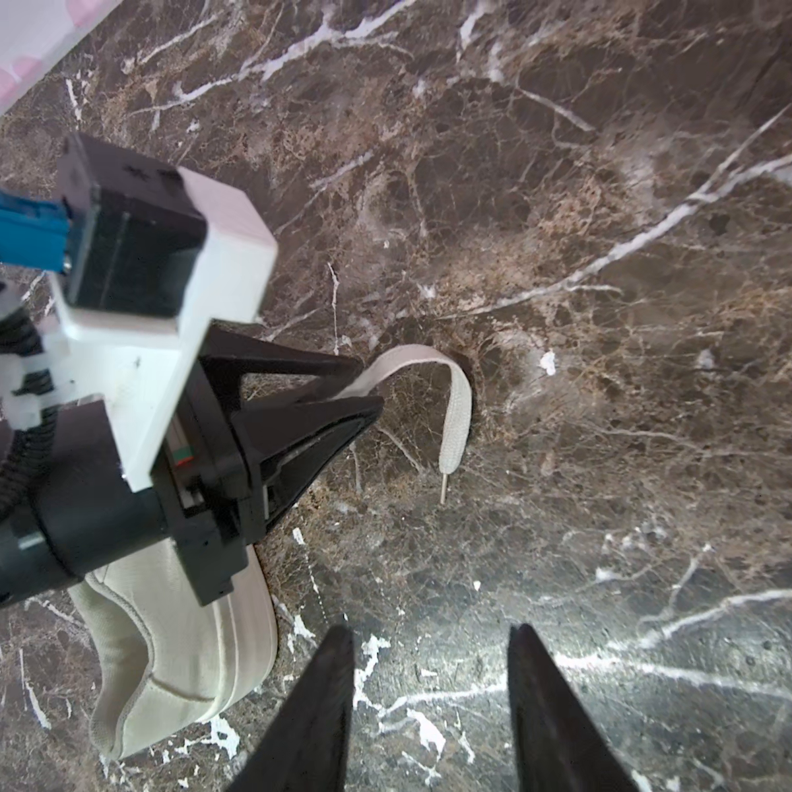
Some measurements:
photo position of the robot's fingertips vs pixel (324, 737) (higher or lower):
Higher.
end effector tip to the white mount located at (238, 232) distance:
10.2 cm.
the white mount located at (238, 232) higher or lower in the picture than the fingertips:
Higher.
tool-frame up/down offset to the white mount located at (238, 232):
Up by 7.2 cm.
